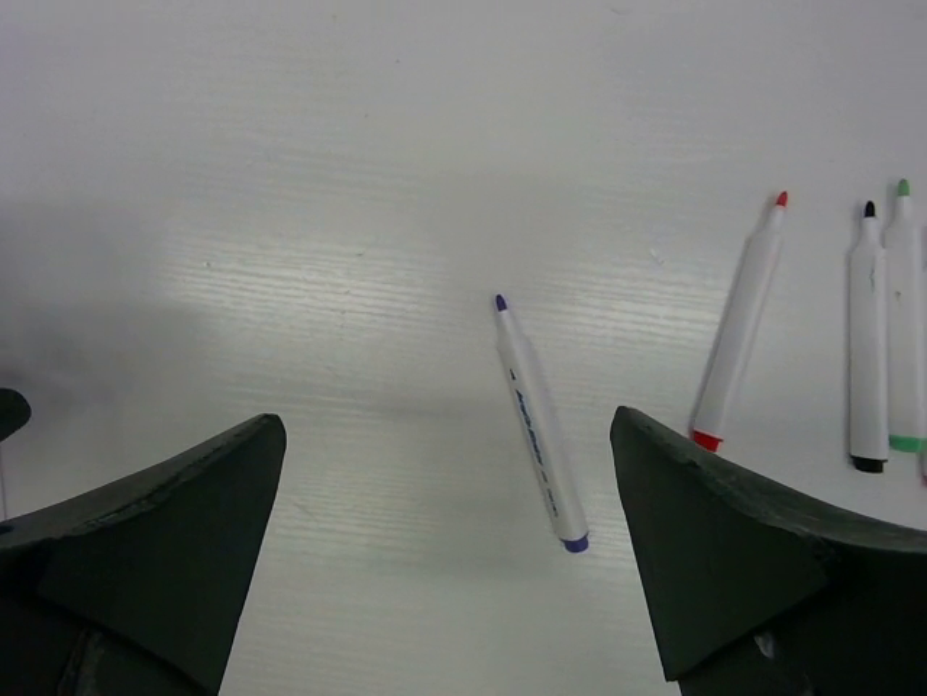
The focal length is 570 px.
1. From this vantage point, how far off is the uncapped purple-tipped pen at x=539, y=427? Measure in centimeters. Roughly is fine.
24 centimeters
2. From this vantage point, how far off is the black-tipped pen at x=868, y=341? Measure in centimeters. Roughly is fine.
23 centimeters
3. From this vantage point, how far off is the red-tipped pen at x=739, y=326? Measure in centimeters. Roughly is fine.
24 centimeters
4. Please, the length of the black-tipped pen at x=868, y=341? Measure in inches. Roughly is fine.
4 inches
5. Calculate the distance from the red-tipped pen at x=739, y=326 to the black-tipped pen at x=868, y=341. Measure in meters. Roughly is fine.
0.05 meters
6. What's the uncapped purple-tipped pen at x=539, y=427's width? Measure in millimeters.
16 millimeters
